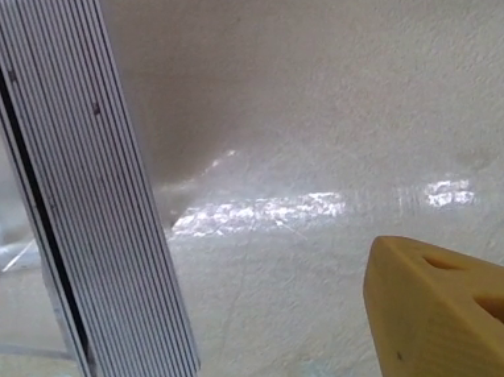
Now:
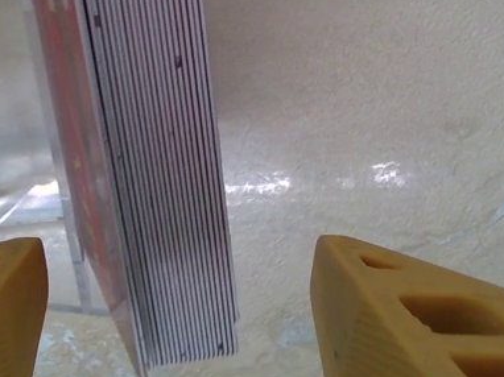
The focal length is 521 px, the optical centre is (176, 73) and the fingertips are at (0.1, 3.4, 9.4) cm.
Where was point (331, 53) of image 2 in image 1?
[328, 85]
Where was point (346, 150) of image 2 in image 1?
[352, 186]
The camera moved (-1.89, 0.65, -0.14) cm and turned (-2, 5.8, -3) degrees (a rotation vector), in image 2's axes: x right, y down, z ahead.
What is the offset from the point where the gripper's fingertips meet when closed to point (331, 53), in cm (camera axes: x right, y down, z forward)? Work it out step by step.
Match in image 1: (328, 85)
Lens distortion: small
Without the rotation = (328, 85) rotated by (2, -5.8, 3) degrees = (272, 73)
Shift in x = 272 - 331 = -59 px
Pixels from centre = 272 - 176 = 96 px
Depth = (focal length · move right - pixels from centre · move ahead) / shift = (521 · (-1.89) - 96 · (-0.14)) / (-59) = (-984.69 - (-13.44)) / (-59) = -971.25 / (-59) = 16.5 cm
Right of the camera = (x - centre x) · depth / focal length = (331 - 176) · 16.5 / 521 = 4.9 cm
Down from the camera = (y - centre y) · depth / focal length = (53 - 73) · 16.5 / 521 = -0.6 cm
Offset = (right, down, depth) - fingertips = (4.9, -0.6, 16.5) - (0.1, 3.4, 9.4) = (4.8, -4.0, 7.1) cm
Between the fingers? no
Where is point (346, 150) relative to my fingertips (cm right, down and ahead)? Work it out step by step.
Match in image 1: (352, 186)
Lens distortion: small
Without the rotation = (352, 186) rotated by (2, -5.8, 3) degrees = (289, 172)
Shift in x = 289 - 346 = -57 px
Pixels from centre = 289 - 176 = 113 px
Depth = (focal length · move right - pixels from centre · move ahead) / shift = (521 · (-1.89) - 113 · (-0.14)) / (-57) = (-984.69 - (-15.82)) / (-57) = -968.87 / (-57) = 17.0 cm
Right of the camera = (x - centre x) · depth / focal length = (346 - 176) · 17.0 / 521 = 5.5 cm
Down from the camera = (y - centre y) · depth / focal length = (150 - 73) · 17.0 / 521 = 2.5 cm
Offset = (right, down, depth) - fingertips = (5.5, 2.5, 17.0) - (0.1, 3.4, 9.4) = (5.4, -0.9, 7.6) cm
Between the fingers? no
